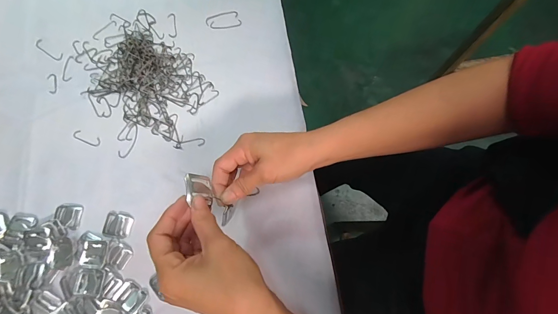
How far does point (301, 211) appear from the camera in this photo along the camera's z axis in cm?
36.9

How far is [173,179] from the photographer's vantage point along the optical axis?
1.263ft

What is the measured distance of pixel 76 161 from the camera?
1.292 ft

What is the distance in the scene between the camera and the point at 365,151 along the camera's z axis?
297 millimetres

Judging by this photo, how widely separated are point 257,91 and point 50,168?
303 millimetres

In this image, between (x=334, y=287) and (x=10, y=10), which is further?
(x=10, y=10)

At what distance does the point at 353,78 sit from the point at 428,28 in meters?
0.483

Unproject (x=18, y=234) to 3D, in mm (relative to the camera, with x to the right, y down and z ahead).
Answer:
(-329, 98, 363)

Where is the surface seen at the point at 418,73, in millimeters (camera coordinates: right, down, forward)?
(659, -396, 1347)

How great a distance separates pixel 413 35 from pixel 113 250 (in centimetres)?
157.3

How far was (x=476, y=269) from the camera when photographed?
1.009ft

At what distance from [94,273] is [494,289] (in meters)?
0.452

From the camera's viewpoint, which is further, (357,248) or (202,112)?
(357,248)

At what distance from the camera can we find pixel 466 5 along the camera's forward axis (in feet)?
4.517

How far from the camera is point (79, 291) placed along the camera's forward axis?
341 millimetres

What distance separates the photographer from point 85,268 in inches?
13.78

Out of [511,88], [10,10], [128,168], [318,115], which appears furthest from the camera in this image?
[318,115]

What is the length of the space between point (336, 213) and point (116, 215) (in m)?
0.924

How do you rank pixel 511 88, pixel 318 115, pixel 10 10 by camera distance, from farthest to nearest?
pixel 318 115
pixel 10 10
pixel 511 88

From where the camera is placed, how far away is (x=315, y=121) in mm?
1274

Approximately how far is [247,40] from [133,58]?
17.1 centimetres

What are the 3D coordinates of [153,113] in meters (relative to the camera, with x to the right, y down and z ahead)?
(-0.179, -0.063, 0.410)

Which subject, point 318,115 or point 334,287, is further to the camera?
point 318,115
